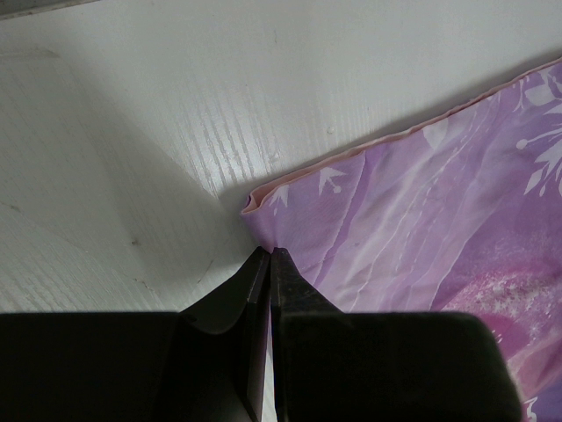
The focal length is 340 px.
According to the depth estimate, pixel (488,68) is 18.0 cm from the camera.
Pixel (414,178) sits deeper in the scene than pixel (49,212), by 6.6 cm.
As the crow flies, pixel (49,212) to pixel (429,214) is 17.7 cm.
